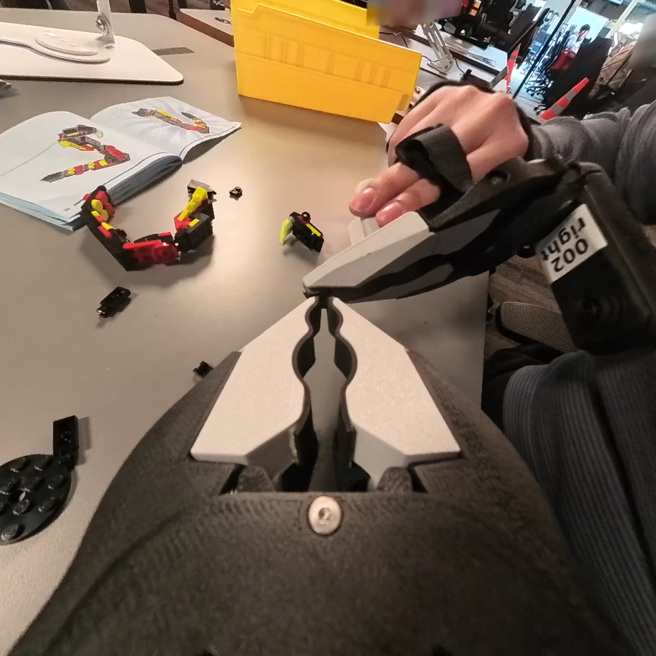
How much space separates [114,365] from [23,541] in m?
0.077

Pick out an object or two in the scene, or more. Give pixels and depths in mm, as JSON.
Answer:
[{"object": "small black plate", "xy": [65, 436], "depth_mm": 127}, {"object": "round black plate", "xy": [28, 497], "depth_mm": 113}, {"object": "grey table", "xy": [248, 149], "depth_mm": 334}, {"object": "open instruction booklet", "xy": [106, 149], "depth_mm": 240}, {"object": "yellow bin", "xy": [319, 67], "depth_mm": 411}]

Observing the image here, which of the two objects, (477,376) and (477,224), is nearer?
(477,224)

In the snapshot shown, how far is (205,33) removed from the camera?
0.586 metres

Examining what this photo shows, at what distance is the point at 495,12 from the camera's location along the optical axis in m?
2.521

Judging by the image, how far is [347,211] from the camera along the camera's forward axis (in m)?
0.310

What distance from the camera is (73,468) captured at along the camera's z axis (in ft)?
0.405

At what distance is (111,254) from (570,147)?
376 millimetres

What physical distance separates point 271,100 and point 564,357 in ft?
1.764

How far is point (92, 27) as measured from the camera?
43.3 cm

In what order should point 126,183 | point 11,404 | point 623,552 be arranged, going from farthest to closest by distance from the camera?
1. point 126,183
2. point 623,552
3. point 11,404

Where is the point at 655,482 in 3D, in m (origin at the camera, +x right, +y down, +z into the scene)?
(0.177, 0.083, 0.149)

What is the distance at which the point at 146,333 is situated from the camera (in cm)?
16.9

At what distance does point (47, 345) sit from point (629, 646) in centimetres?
34.1

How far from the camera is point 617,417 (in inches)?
7.07

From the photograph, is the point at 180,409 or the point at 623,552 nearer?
the point at 180,409

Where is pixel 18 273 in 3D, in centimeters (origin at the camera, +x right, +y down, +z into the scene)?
(-19.1, -3.3, 17.0)

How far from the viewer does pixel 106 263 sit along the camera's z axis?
190 mm
